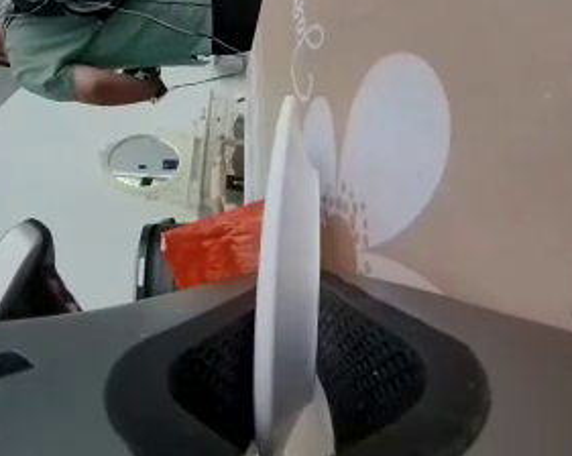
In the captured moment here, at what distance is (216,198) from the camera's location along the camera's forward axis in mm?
1101

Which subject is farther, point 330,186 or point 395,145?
point 330,186

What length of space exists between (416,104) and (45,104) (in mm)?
3121

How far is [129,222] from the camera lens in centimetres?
220.8

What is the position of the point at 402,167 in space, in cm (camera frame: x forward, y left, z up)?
(8.9, -3.5, 1.7)

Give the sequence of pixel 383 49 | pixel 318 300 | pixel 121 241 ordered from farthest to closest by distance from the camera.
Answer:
1. pixel 121 241
2. pixel 318 300
3. pixel 383 49

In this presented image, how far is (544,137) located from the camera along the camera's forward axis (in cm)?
4.3

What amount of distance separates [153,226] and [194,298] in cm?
160.4

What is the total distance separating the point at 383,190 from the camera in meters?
0.101

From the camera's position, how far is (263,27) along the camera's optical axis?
13.75 inches

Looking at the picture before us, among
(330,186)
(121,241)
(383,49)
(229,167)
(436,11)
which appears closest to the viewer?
(436,11)

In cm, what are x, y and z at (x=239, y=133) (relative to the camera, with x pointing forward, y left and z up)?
(225.1, 36.6, 70.2)

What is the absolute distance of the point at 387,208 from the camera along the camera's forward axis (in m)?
0.099

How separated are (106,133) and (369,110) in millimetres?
2757

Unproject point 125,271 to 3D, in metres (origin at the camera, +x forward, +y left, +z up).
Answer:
(2.119, 1.109, -0.350)

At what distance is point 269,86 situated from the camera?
30.0 centimetres

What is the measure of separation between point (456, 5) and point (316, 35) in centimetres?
12.1

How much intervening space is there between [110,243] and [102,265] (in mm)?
167

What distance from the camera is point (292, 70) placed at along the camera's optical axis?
0.697ft

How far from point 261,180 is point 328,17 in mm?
225

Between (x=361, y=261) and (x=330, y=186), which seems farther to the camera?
(x=330, y=186)

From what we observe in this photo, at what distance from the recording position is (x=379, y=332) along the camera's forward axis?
0.084 m

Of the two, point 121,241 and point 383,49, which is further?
point 121,241
